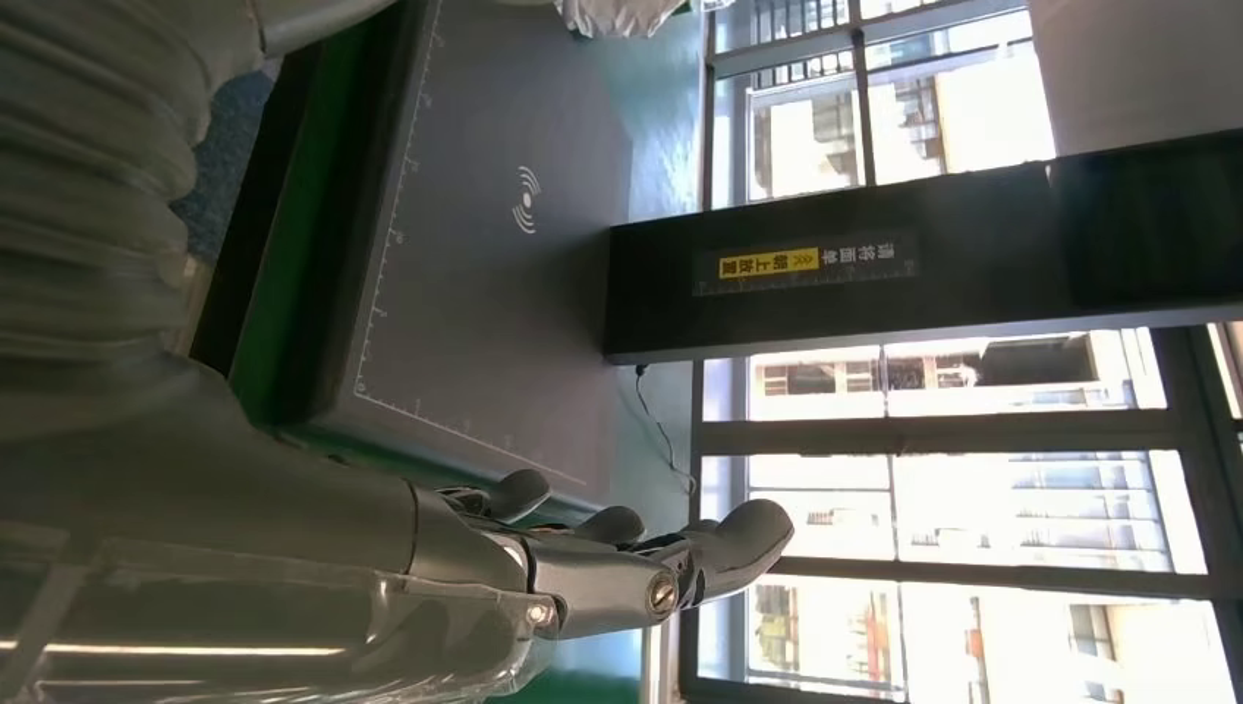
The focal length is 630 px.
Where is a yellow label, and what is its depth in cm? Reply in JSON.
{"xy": [796, 260], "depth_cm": 57.0}
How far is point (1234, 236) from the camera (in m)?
0.450
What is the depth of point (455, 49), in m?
0.412
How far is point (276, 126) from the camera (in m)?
0.324
